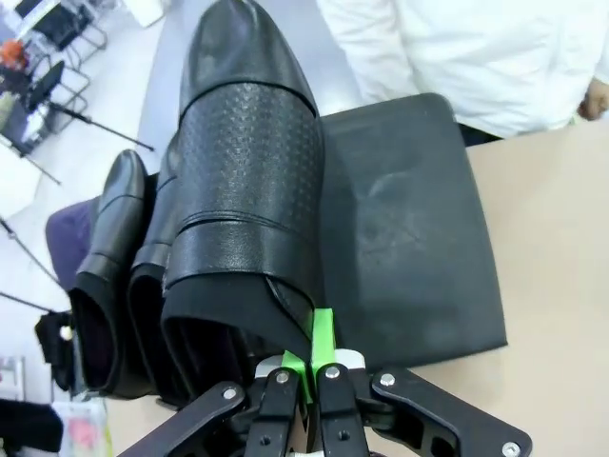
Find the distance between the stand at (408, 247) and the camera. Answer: 30.0cm
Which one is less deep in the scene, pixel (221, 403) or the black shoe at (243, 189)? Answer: pixel (221, 403)
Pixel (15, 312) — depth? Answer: 167.0cm
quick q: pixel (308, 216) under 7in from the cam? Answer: yep
